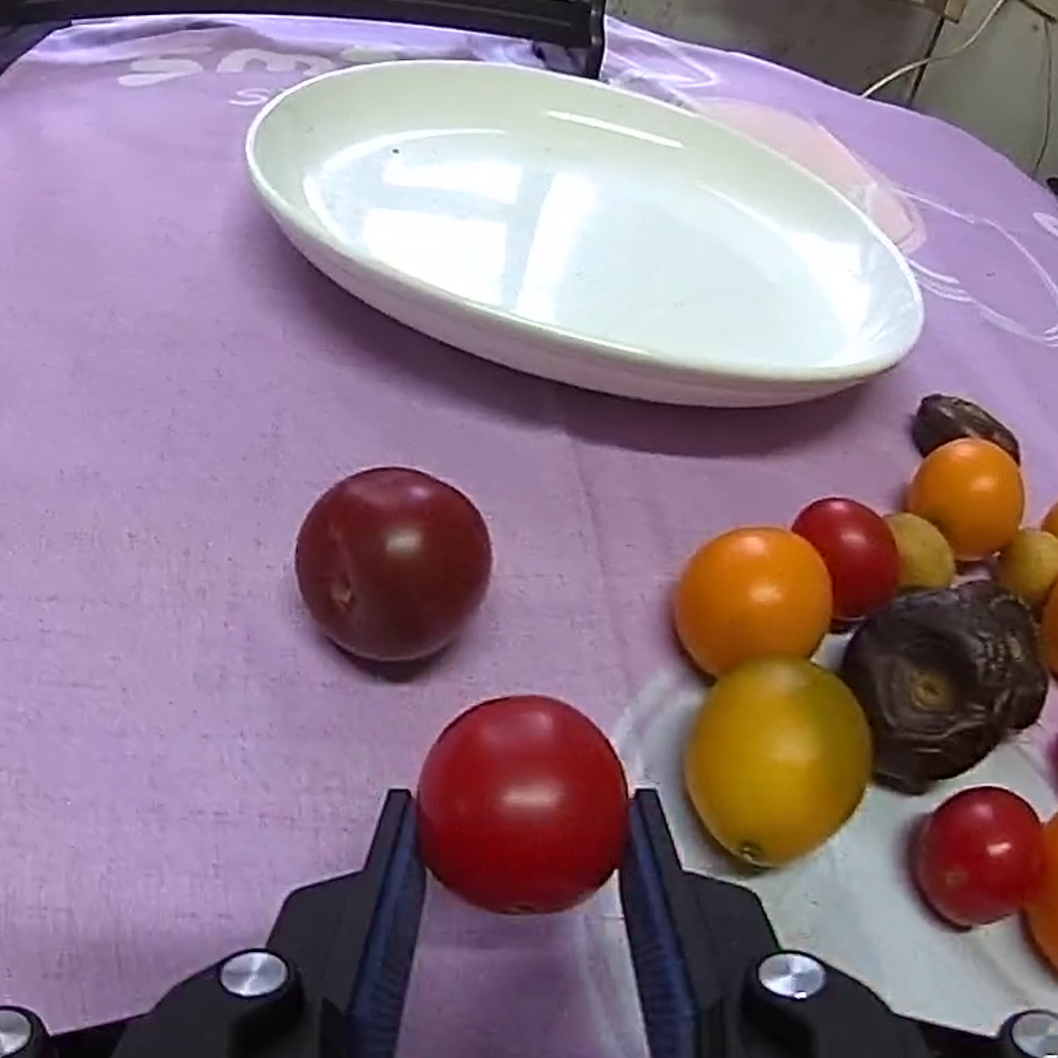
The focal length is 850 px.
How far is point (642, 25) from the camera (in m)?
0.938
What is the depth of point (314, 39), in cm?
40.3
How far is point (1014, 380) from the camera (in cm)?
32.9
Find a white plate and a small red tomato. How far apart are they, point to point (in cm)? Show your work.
White plate: pixel (588, 235), depth ≈ 30.4 cm
Small red tomato: pixel (519, 786), depth ≈ 11.3 cm
Difference across the image ≈ 17.1 cm
Depth difference = 30.4 - 11.3 = 19.1 cm
Distance = sqrt(difference across the image^2 + depth difference^2) = sqrt(17.1^2 + 19.1^2) = 25.6 cm
